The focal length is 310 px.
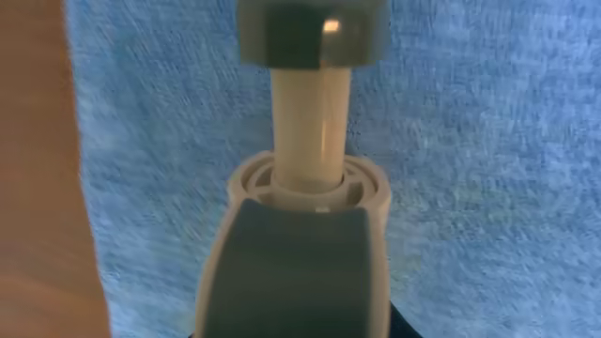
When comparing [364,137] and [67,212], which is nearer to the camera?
[364,137]

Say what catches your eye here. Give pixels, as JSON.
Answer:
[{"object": "grey-and-cream plastic pipette", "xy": [310, 141]}]

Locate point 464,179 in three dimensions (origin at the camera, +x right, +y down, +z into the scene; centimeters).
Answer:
(7.0, 0.4, 12.3)

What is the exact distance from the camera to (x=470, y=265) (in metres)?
0.137

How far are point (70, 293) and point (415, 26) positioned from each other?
9.86 inches

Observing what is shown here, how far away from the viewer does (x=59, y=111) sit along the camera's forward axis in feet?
0.489

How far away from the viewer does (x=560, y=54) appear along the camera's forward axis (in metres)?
0.102

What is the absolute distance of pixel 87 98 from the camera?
0.143 meters

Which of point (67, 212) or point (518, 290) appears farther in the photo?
point (67, 212)

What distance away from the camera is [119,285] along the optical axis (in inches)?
7.25

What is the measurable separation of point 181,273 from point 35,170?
3.95 inches

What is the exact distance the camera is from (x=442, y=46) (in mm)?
108

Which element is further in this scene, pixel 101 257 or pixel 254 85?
pixel 101 257

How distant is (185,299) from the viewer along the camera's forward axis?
0.177 metres

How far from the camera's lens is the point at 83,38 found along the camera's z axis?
13.3 centimetres

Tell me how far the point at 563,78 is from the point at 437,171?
2.02 inches

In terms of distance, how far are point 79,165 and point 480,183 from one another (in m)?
0.191

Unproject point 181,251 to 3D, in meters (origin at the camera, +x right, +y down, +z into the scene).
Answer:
(-0.060, 0.044, 0.164)
